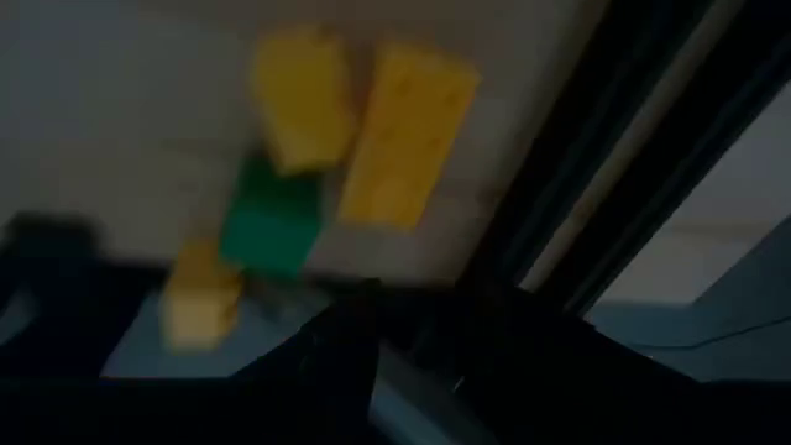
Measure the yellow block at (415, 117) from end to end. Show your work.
True size ≈ 6.6 cm
Opposite edges: (389, 225), (432, 51)
Apparent size = sqrt((432 - 389)^2 + (225 - 51)^2) = 179 px
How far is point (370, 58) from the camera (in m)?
0.138
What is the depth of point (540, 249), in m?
0.198
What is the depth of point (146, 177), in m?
0.151
